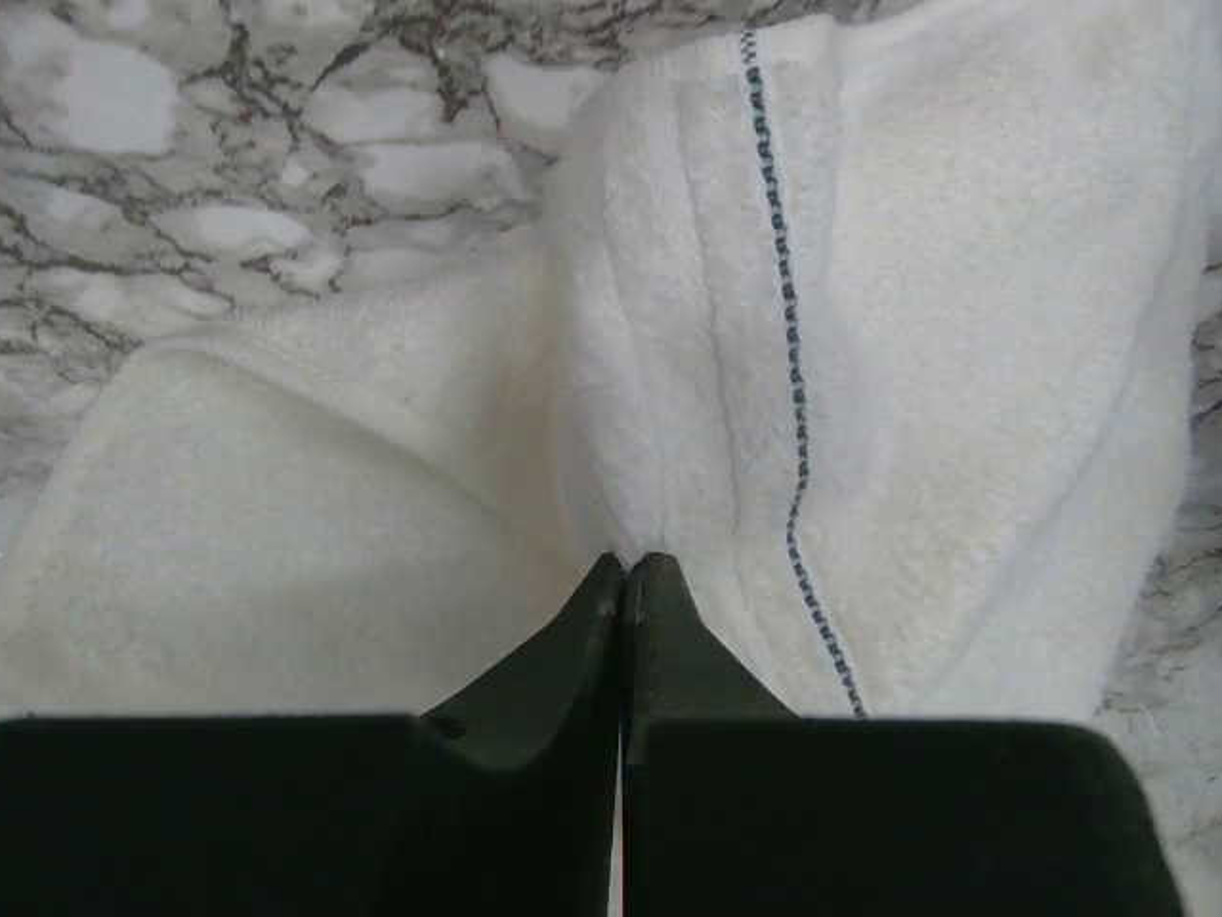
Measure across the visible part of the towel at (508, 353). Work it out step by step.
Physical size: about 25.4 cm
Edge pixels: (139, 350), (1187, 361)
Apparent size = sqrt((1187 - 139)^2 + (361 - 350)^2) = 1048 px
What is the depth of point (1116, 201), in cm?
18.9
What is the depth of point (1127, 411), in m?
0.214
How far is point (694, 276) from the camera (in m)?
0.151
